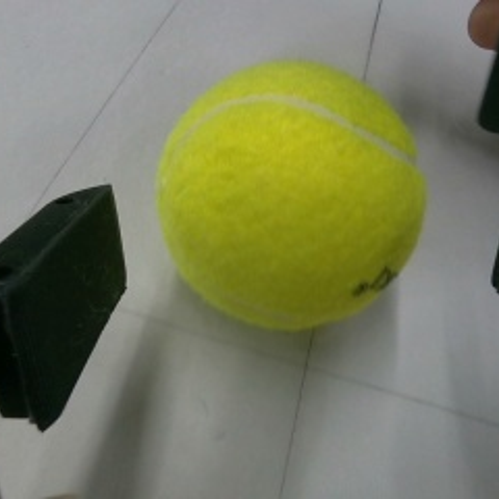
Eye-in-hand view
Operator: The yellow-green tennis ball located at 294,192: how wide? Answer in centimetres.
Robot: About 6.0 cm
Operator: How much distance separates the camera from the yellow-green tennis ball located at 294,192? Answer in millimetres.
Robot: About 87 mm
